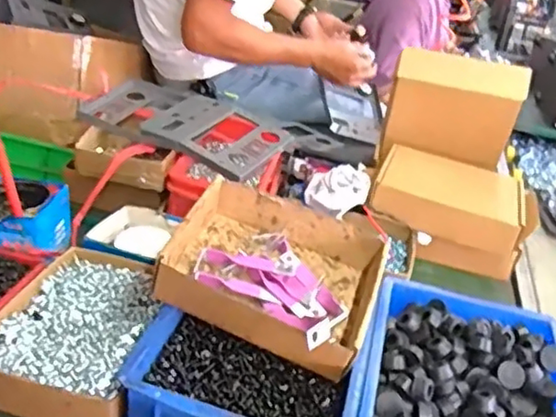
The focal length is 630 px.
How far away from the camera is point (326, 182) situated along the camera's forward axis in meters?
0.942

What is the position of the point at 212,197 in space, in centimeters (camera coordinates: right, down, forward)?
(-7.6, -1.2, 72.9)

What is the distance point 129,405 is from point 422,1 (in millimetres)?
1480

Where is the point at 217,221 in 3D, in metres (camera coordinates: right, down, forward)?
(-0.073, 0.016, 0.759)

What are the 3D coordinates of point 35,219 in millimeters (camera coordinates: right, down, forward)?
(-288, 14, 744)

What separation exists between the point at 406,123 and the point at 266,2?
46.1 cm

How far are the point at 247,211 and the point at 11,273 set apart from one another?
280 mm

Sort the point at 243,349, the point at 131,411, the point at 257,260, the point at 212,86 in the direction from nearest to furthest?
the point at 131,411
the point at 243,349
the point at 257,260
the point at 212,86

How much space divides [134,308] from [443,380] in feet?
1.114

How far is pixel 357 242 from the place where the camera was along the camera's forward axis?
0.748 metres

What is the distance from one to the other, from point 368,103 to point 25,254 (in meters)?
0.930

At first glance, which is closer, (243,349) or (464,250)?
(243,349)

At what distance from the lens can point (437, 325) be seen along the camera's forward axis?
2.165 ft

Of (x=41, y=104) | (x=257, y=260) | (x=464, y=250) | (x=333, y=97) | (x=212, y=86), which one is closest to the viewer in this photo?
(x=257, y=260)

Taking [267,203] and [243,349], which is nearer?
[243,349]

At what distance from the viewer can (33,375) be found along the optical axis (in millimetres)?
578

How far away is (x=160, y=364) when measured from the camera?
0.603m

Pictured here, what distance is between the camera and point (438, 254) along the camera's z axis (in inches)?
36.79

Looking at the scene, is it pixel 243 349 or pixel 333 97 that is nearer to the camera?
pixel 243 349

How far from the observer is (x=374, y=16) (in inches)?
70.41

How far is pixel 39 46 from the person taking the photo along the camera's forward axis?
1203mm

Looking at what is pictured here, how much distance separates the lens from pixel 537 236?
3.599 ft

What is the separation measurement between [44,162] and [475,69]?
0.759m
